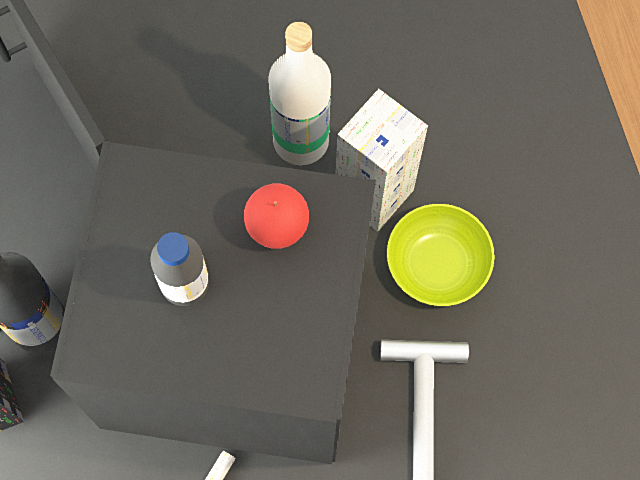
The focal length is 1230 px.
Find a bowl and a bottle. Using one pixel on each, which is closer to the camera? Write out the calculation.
Bowl: at (440, 254), depth ≈ 161.1 cm
Bottle: at (180, 269), depth ≈ 119.5 cm
Compare the depths: 119.5 < 161.1
Closer: bottle
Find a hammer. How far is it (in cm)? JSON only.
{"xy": [424, 391], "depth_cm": 153.1}
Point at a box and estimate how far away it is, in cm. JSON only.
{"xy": [382, 152], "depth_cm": 142.8}
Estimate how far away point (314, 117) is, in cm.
151.6
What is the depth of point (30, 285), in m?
1.391
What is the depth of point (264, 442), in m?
1.442
